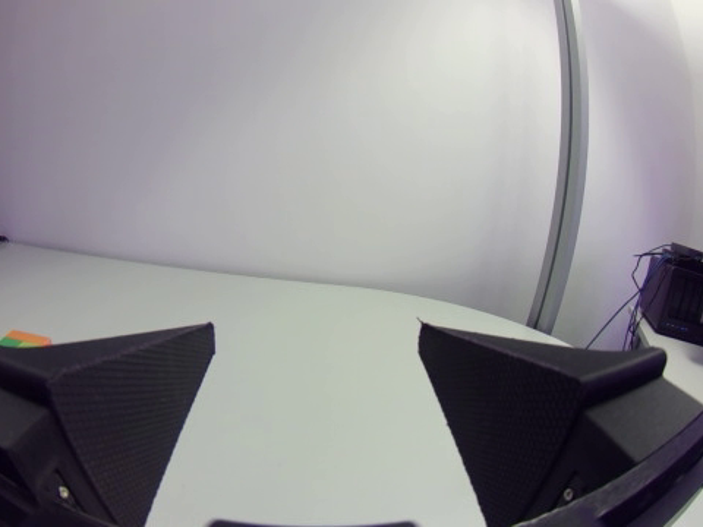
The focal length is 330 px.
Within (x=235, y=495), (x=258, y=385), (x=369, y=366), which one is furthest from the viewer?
(x=369, y=366)

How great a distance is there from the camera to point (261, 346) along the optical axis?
0.465 meters

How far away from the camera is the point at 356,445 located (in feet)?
0.981

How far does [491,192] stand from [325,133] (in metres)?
0.454

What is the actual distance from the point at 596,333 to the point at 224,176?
1.363m

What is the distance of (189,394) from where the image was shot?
0.282ft

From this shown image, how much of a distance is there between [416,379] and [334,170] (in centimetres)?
51.0

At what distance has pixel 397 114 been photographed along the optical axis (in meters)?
0.737

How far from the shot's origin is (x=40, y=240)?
0.678 metres

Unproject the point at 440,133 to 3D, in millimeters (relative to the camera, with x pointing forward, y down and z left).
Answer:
(761, -316, -224)

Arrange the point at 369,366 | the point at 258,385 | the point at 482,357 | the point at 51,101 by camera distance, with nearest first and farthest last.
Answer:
the point at 482,357
the point at 258,385
the point at 369,366
the point at 51,101

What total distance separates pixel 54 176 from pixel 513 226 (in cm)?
131.3

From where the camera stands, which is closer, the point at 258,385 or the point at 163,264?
the point at 258,385

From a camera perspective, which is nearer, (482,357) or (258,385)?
(482,357)

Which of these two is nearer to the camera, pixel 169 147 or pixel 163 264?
pixel 169 147

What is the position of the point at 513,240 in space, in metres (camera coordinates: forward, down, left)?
(0.863, -0.059, -0.458)

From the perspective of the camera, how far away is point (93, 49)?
56.0cm

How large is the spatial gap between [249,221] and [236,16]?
1.726ft

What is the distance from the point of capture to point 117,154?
663 millimetres

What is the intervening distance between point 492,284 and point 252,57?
86.6cm

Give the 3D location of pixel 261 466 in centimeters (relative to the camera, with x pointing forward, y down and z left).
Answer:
(25.1, 18.3, 7.6)

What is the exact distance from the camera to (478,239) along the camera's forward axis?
2.779 feet

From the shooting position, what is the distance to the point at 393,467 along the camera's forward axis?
10.72 inches
